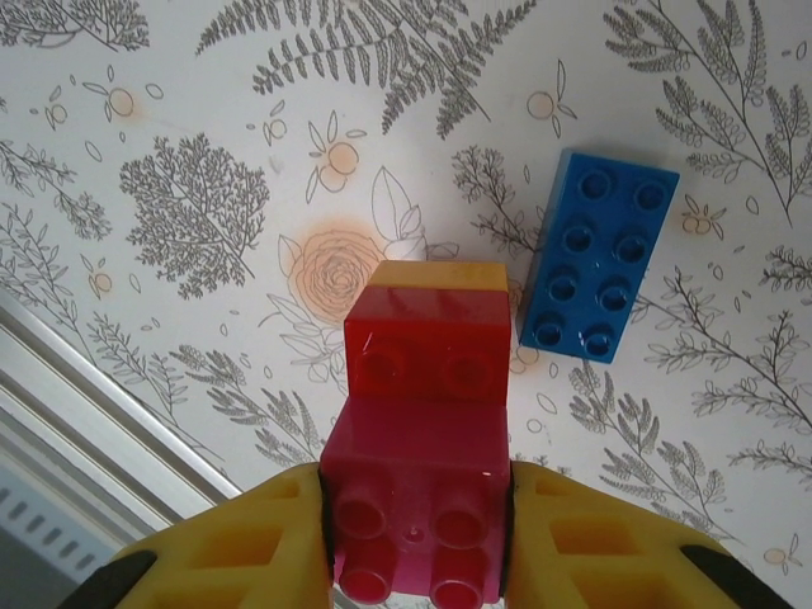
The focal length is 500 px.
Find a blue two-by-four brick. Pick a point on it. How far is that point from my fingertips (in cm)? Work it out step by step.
Where the fingertips would meet: pixel (416, 492), depth ~ 9.3 cm
Blue two-by-four brick: pixel (607, 258), depth ~ 15.5 cm
Forward = object depth - fingertip depth = 15.5 - 9.3 = 6.2 cm
Right of the fingertips ~ 6.1 cm
Down from the fingertips ~ -5.0 cm
Distance = sqrt(forward**2 + right**2 + down**2) = sqrt(6.2**2 + 6.1**2 + (-5.0)**2) = 10.0 cm
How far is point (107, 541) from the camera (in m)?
0.258
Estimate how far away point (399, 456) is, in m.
0.083
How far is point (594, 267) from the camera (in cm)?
15.6
